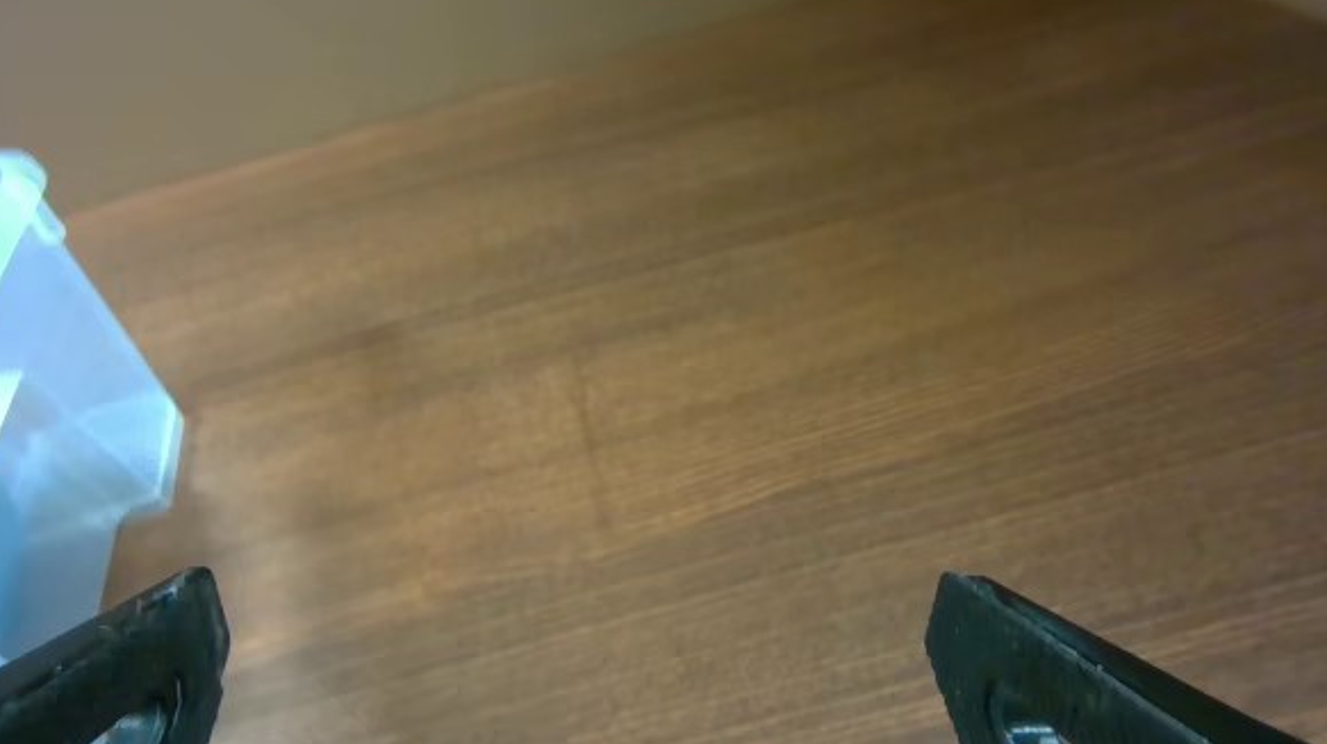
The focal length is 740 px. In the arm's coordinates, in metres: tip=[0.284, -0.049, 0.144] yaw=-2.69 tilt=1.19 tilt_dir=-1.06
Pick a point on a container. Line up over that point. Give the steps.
Container: pixel (28, 422)
Spot straight below the gripper: below the picture
Offset right in the picture ≈ -0.211 m
Offset up in the picture ≈ 0.111 m
Picture right, in the arm's axes = (cos(yaw), sin(yaw)) = (cos(-2.69), sin(-2.69)) = (-0.900, -0.436)
Picture up, in the arm's axes = (-sin(yaw), cos(yaw)) = (0.436, -0.900)
Move = offset right × picture right + offset up × picture up = -0.211 × (-0.900, -0.436) + 0.111 × (0.436, -0.900) = (0.238, -0.008) m
Target = tip + move = (0.284, -0.049) + (0.238, -0.008) = (0.522, -0.057) m
Length of the move = √(0.238² + (-0.008)²) = 0.238 m
Already lined up (within 0.02 m)? 0.238 ≥ 0.02, so no
